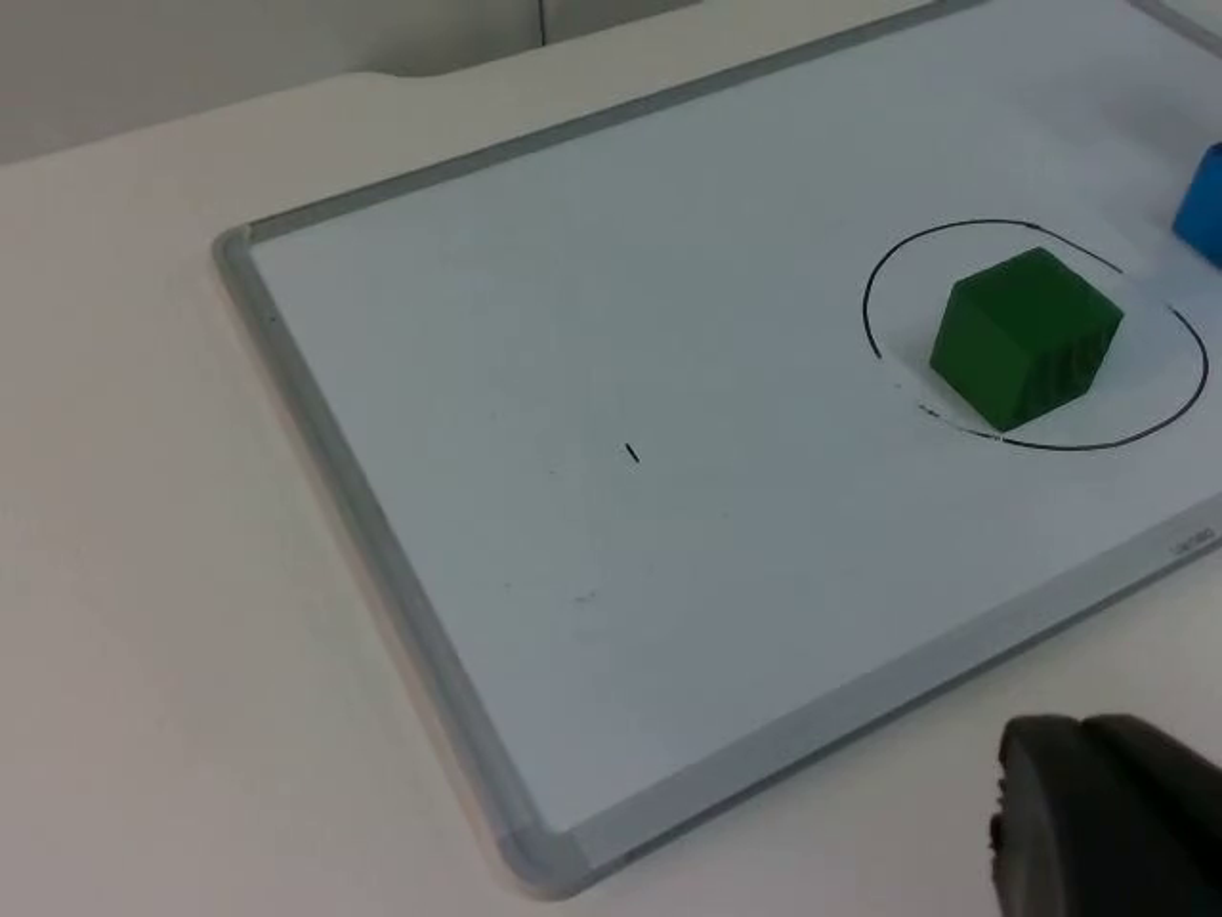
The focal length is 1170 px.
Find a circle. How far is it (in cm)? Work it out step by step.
Location: (1152, 381)
Edges: (876, 266), (1180, 418)
Size in the image = √((1180 - 876)² + (418 - 266)²) = 340 px
Real size ≈ 15.6 cm
Distance = focal length · real size / size in the image = 1170 · 15.6 / 340 = 53.7 cm
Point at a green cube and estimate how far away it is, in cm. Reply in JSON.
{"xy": [1028, 329], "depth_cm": 47.8}
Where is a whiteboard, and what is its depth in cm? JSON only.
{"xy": [684, 526], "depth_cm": 48.1}
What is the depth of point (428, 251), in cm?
60.3
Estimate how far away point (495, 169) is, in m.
0.646
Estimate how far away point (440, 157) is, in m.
0.662
